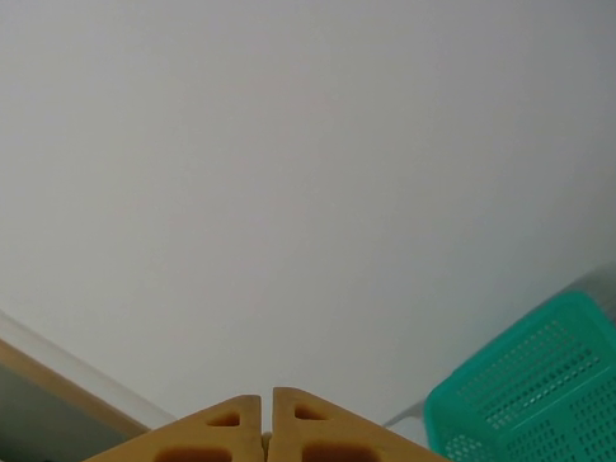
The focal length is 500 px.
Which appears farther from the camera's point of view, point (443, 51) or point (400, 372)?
point (400, 372)

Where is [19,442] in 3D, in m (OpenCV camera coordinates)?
(-1.996, 1.468, 3.277)

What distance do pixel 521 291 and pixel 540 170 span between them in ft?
0.573

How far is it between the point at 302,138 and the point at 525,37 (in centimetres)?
25.9

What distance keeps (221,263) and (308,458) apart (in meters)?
0.656

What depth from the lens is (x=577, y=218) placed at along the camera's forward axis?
63.8 centimetres

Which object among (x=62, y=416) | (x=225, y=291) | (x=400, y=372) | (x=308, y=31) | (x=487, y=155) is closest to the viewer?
(x=308, y=31)

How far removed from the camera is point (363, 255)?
27.05 inches

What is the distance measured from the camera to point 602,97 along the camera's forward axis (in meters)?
0.566

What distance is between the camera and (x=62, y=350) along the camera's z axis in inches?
33.71

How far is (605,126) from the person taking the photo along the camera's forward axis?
0.581 meters

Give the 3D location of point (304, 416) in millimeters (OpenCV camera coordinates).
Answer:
(-1, 31, 82)

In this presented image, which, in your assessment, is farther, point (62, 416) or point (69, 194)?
point (62, 416)

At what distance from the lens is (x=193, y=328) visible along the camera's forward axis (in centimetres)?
78.7

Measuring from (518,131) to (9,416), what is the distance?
12.028 feet

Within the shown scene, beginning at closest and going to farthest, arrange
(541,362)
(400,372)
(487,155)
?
(487,155), (541,362), (400,372)

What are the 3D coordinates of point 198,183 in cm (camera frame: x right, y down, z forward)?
(-14.5, -6.3, 65.2)

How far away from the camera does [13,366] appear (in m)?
0.864

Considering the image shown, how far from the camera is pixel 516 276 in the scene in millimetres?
685

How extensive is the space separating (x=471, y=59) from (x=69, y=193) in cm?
54.4

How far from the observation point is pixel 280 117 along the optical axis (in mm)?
598

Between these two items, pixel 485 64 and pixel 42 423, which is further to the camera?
pixel 42 423

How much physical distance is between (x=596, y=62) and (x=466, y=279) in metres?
0.296
